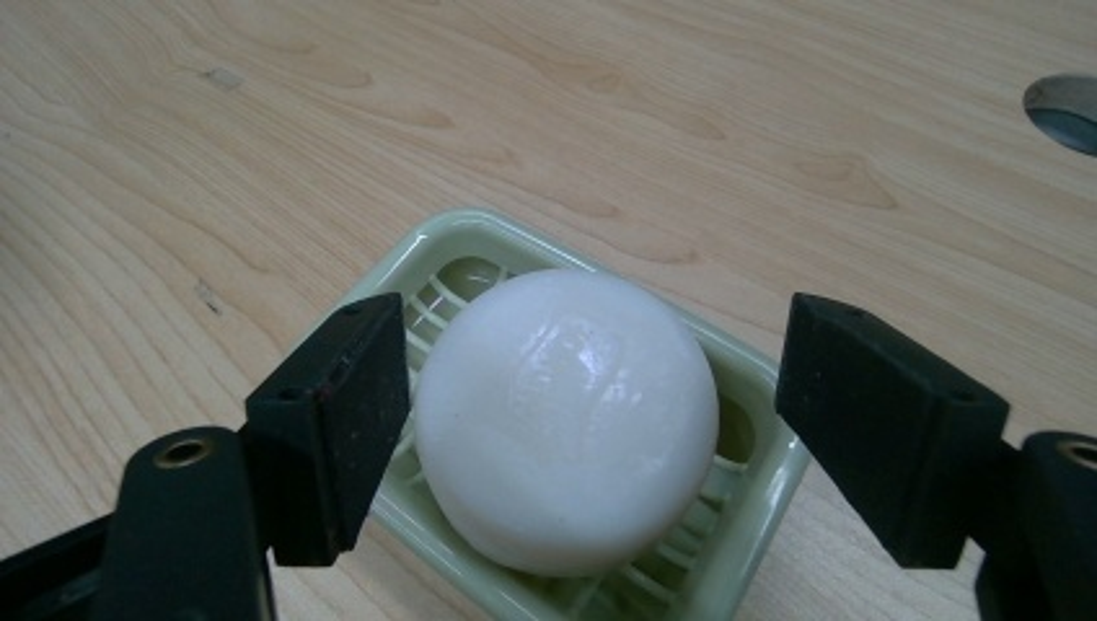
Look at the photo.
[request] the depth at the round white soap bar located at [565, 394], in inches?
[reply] 4.6 inches
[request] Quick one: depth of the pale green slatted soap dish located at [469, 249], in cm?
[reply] 16.9 centimetres
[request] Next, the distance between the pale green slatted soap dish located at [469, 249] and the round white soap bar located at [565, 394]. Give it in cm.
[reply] 6.9 centimetres
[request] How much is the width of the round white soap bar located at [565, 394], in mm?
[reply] 65 millimetres
